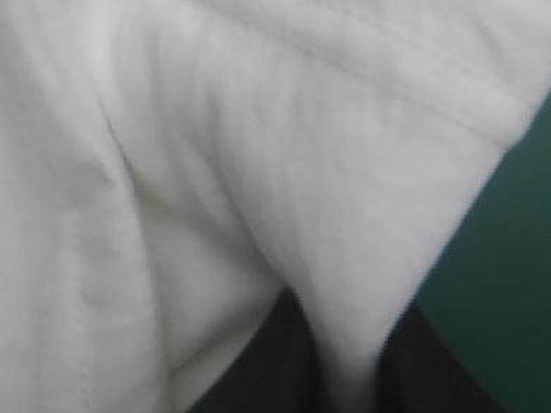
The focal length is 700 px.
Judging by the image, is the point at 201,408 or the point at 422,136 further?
the point at 422,136

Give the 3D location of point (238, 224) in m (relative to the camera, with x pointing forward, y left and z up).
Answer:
(0.125, 0.006, -0.003)

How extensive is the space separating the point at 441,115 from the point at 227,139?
0.036 metres

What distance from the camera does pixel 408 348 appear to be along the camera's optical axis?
0.096 m

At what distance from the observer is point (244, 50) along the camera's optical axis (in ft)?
0.398

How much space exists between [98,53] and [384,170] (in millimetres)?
55

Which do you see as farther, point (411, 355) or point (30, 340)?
point (30, 340)

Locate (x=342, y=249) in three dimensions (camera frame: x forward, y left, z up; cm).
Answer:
(11.2, -1.1, -0.7)

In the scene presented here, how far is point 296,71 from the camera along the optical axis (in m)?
0.119

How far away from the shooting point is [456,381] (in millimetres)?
88

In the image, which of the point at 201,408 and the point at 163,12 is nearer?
the point at 201,408

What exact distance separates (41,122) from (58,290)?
0.094ft

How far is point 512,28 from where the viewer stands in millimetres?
114

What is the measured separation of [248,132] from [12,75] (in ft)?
0.137

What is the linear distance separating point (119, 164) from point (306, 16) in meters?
0.042

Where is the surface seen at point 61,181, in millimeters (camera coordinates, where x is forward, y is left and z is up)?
(125, 37, 4)

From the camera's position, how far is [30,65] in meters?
0.123

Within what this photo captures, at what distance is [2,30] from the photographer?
0.124m

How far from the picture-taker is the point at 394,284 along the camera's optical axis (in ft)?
0.367

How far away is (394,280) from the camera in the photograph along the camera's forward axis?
11.2 cm
